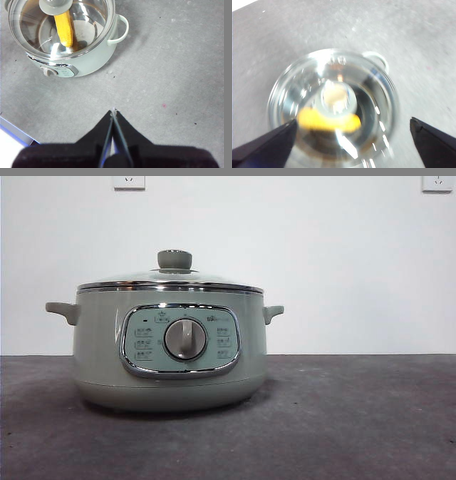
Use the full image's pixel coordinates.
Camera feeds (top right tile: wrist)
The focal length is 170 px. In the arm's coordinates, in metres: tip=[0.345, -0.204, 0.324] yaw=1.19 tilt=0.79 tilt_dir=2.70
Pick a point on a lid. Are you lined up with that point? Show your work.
Lid: at (332, 107)
Going straight down, the gripper lands at: (348, 154)
Gap right in the picture ≈ -0.027 m
Gap up in the picture ≈ 0.053 m
Picture right, in the arm's axes = (cos(yaw), sin(yaw)) = (cos(1.19), sin(1.19)) = (0.372, 0.928)
Picture up, in the arm's axes = (-sin(yaw), cos(yaw)) = (-0.928, 0.372)
Move = gap right × picture right + gap up × picture up = -0.027 × (0.372, 0.928) + 0.053 × (-0.928, 0.372) = (-0.059, -0.005) m
New position = tip + move = (0.345, -0.204) + (-0.059, -0.005) = (0.286, -0.209) m
Distance to move = √((-0.059)² + (-0.005)²) = 0.059 m
Lined up (within 0.02 m)? 0.059 ≥ 0.02, so no
